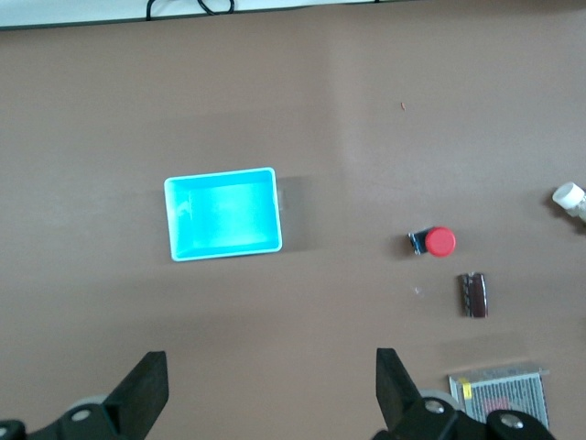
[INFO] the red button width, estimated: 4 centimeters
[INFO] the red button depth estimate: 45 centimeters
